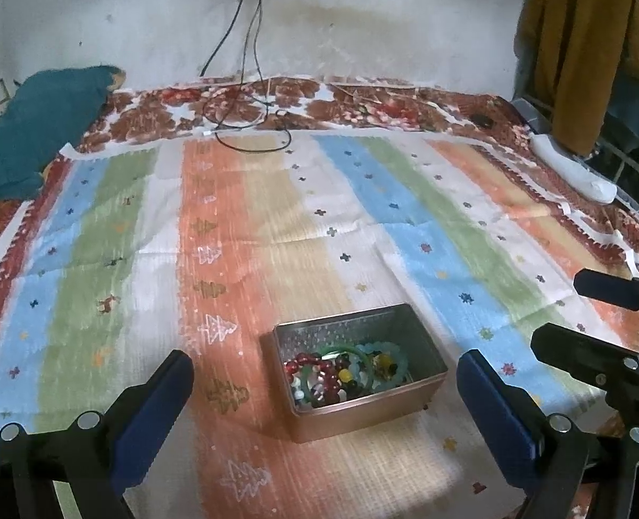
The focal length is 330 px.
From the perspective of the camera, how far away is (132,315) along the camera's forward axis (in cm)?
33.7

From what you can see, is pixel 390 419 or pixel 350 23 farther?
pixel 350 23

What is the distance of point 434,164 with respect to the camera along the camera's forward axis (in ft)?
2.50

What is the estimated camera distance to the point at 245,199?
0.54m

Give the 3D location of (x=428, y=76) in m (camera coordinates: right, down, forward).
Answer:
(0.426, -0.725, 1.100)

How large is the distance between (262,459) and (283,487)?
32 millimetres

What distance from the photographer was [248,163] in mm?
638

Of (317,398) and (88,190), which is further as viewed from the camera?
(88,190)

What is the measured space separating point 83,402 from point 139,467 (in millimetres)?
276

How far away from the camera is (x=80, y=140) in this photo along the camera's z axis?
0.65 m

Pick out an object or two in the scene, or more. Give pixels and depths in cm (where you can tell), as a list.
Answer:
- teal pillow (26, 131)
- rectangular metal tin (412, 394): 25.7 cm
- striped cloth (266, 243): 46.6 cm

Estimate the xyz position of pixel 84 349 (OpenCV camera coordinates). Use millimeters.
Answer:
(-267, 101, 290)

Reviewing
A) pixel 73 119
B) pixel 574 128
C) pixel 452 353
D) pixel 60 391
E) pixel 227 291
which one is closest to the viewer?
pixel 60 391

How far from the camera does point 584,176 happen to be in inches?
31.65

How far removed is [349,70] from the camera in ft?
3.39

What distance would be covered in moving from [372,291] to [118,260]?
1.160 ft

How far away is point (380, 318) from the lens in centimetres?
32.4

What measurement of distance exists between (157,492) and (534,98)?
167.1cm
